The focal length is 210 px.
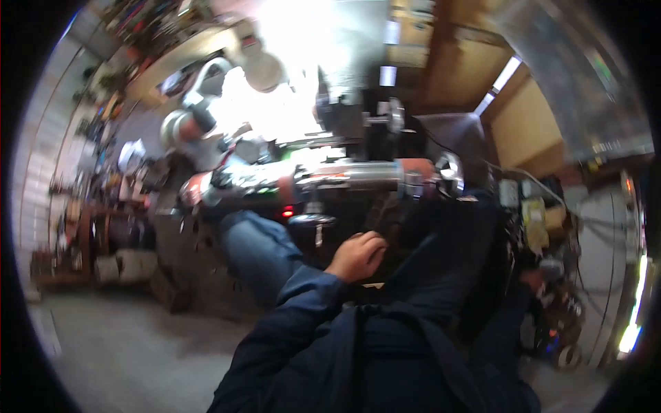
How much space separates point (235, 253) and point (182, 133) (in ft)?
1.242

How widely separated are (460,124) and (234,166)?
1.179 m

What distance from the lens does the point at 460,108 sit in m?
0.999

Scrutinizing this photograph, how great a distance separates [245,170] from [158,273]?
149.7 centimetres

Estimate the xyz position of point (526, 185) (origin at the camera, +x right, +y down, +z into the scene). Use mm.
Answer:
(659, -88, 513)

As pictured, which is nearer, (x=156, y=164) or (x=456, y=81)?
(x=156, y=164)

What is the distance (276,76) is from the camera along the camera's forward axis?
0.954ft

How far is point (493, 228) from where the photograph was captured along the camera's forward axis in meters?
0.518

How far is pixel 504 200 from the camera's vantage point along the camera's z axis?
0.532 meters

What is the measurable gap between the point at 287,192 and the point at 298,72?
1.282 feet

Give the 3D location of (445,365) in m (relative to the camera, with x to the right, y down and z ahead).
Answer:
(0.184, 0.261, 0.251)

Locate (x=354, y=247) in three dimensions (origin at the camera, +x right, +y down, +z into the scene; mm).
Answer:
(36, 75, 431)

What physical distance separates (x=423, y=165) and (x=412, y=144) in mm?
572

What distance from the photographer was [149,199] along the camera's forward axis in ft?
4.466

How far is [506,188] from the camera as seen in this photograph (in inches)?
21.11

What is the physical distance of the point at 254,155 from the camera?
0.343 m

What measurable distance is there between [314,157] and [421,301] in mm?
475

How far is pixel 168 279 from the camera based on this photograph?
116.2cm

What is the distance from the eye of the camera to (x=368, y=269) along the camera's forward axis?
43.6 centimetres
